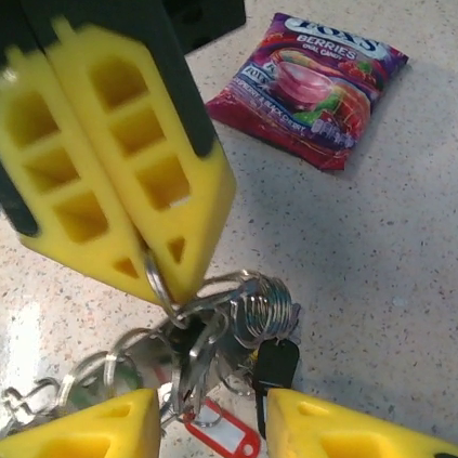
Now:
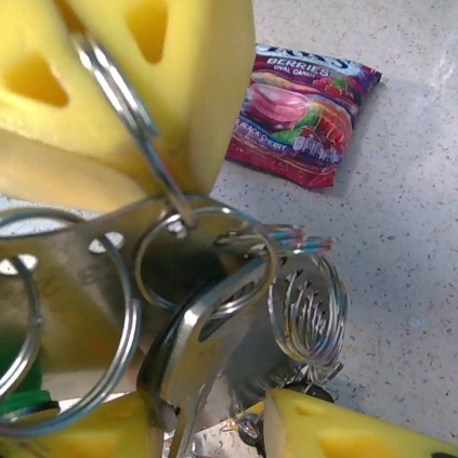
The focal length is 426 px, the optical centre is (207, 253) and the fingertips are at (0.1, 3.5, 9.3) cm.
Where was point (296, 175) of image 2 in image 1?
[311, 156]
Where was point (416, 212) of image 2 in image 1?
[418, 201]
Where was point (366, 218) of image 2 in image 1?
[371, 202]
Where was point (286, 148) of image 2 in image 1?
[304, 130]
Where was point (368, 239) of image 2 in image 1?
[369, 223]
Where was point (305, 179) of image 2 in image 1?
[319, 160]
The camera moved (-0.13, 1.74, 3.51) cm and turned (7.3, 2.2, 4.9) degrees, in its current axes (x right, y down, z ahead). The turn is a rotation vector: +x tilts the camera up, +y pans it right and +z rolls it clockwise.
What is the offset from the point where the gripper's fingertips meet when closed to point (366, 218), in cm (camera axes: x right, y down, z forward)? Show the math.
Match in image 1: (371, 202)
Lens distortion: small
Corrected for the turn = (371, 202) rotated by (-7.3, -2.2, -4.9) degrees = (349, 244)
Disparity in y = 244 - 218 = 26 px
Pixels from centre = 244 - 253 = -9 px
Depth = (focal length · move down - pixels from centre · move ahead) / disparity = (426 · 1.74 - (-9) · 3.51) / 26 = (741.24 - (-31.59)) / 26 = 772.83 / 26 = 29.7 cm
Right of the camera = (x - centre x) · depth / focal length = (366 - 207) · 29.7 / 426 = 11.1 cm
Down from the camera = (y - centre y) · depth / focal length = (218 - 253) · 29.7 / 426 = -2.4 cm
From the fingertips = (right, down, depth) - fingertips = (11.1, -2.4, 29.7) - (0.1, 3.5, 9.3) = (11.0, -5.9, 20.4) cm
Between the fingers? no
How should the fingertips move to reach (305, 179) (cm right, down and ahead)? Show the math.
Match in image 1: (319, 160)
Lens distortion: small
Corrected for the turn = (319, 160) rotated by (-7.3, -2.2, -4.9) degrees = (294, 208)
Disparity in y = 208 - 179 = 29 px
Pixels from centre = 208 - 253 = -45 px
Depth = (focal length · move down - pixels from centre · move ahead) / disparity = (426 · 1.74 - (-45) · 3.51) / 29 = (741.24 - (-157.95)) / 29 = 899.19 / 29 = 31.0 cm
Right of the camera = (x - centre x) · depth / focal length = (305 - 207) · 31.0 / 426 = 7.1 cm
Down from the camera = (y - centre y) · depth / focal length = (179 - 253) · 31.0 / 426 = -5.4 cm
From the fingertips = (right, down, depth) - fingertips = (7.1, -5.4, 31.0) - (0.1, 3.5, 9.3) = (7.0, -8.9, 21.7) cm
Between the fingers? no
